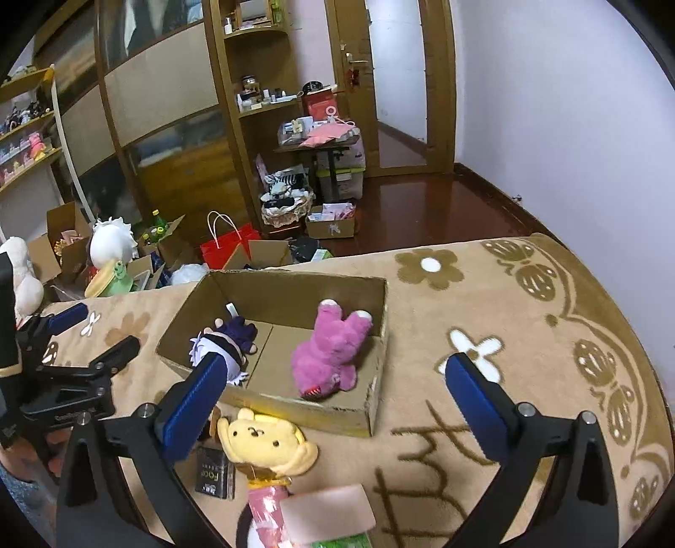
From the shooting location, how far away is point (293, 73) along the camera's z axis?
1077 mm

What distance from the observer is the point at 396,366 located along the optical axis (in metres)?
0.308

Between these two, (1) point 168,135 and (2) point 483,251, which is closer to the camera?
(2) point 483,251

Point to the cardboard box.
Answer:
(371, 417)

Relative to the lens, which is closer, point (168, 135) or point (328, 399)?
point (328, 399)

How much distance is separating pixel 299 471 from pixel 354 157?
149.7 centimetres

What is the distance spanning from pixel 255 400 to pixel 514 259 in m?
0.477

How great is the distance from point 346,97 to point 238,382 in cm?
179.0

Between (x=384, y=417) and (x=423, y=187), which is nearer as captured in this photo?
(x=384, y=417)

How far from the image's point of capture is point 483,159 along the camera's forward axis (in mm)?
1523

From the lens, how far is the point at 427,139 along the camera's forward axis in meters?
1.720

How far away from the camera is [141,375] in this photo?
0.332 meters

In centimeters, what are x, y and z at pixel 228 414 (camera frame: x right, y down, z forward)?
(-14.1, 17.4, 28.6)

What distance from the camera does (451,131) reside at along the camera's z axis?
1659 mm

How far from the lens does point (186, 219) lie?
4.432 feet

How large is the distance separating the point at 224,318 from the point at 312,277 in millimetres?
166

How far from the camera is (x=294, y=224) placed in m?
1.267

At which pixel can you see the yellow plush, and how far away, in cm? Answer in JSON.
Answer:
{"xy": [265, 442], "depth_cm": 22.1}

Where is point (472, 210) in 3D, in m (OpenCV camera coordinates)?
(0.874, -0.448, 1.478)
